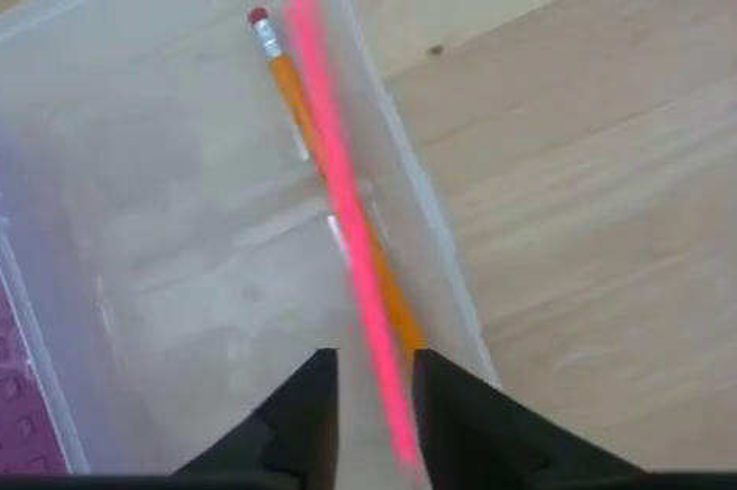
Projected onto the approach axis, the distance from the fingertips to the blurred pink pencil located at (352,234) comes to 80 mm.
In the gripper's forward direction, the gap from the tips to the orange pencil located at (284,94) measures 99 mm.
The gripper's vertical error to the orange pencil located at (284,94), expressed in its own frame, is 58 mm up.
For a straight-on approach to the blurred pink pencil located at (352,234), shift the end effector 3 mm to the left and 11 mm up.
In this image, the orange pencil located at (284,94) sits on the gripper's left.
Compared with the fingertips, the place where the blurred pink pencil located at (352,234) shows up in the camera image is higher.
